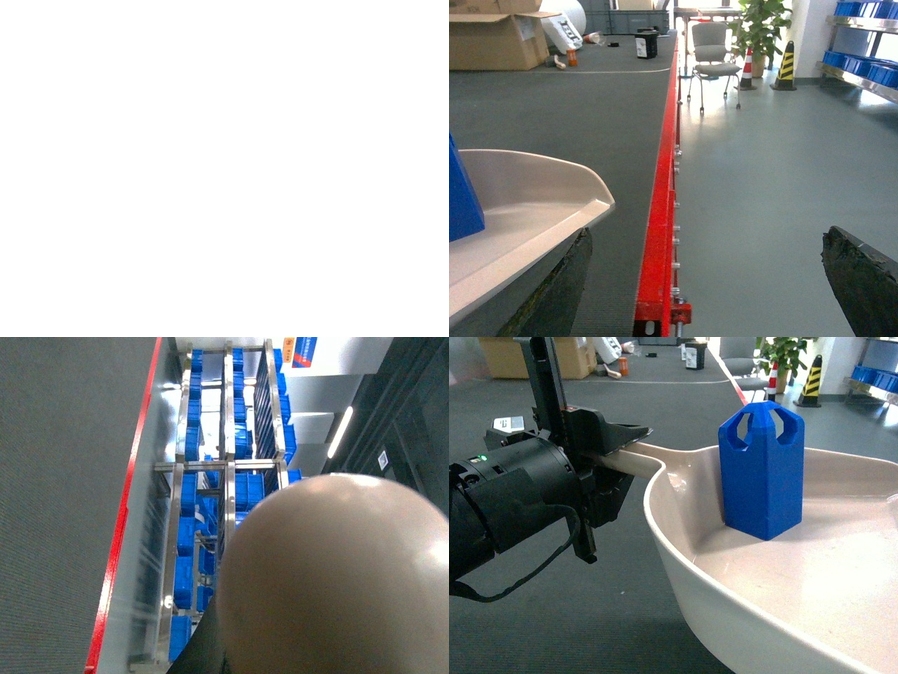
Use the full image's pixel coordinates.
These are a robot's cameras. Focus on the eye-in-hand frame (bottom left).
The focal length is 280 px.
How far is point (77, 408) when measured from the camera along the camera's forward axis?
30.5 centimetres

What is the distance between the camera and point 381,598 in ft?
0.226

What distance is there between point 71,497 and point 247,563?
26.9 cm

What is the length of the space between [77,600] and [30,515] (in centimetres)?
9.9

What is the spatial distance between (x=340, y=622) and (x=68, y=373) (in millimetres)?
334

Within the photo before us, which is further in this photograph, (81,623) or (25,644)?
(81,623)

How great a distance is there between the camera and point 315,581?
7.3 centimetres

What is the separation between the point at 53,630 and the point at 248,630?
240mm

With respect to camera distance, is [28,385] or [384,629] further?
[28,385]

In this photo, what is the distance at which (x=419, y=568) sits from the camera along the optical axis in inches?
2.78

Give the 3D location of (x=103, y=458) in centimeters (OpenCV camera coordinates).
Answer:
(-16.3, -7.1, 36.5)

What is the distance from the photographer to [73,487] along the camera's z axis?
0.298 metres

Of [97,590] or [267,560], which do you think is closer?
[267,560]

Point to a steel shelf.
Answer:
(226, 463)

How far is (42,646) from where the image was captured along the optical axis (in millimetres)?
232

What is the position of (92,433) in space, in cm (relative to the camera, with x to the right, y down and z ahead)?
(-16.5, -9.4, 34.0)

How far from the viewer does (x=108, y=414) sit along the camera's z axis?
385 mm

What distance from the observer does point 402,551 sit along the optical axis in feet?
0.236
